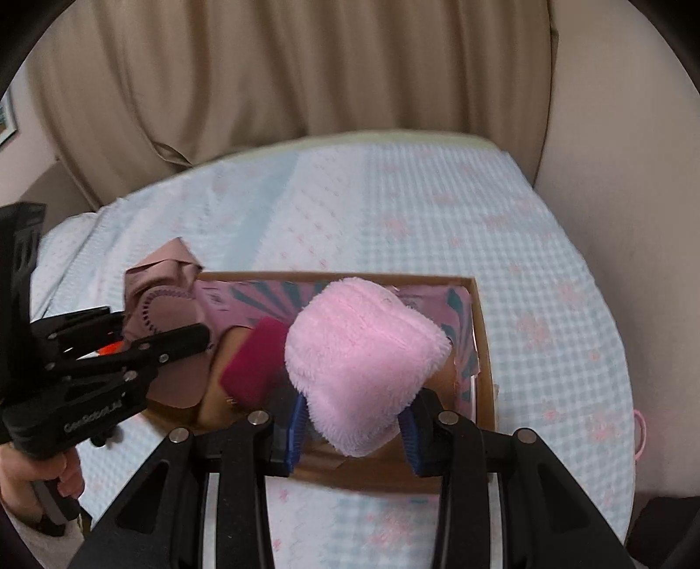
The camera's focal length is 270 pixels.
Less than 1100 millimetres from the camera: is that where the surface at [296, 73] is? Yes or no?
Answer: Yes.
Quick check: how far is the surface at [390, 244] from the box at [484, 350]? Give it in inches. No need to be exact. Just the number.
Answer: 10
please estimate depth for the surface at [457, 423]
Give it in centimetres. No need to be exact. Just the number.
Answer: 7
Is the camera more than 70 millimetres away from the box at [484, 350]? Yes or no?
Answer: Yes.
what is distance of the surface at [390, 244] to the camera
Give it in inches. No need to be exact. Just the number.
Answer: 15
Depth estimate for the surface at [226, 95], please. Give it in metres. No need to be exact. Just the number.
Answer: 0.61
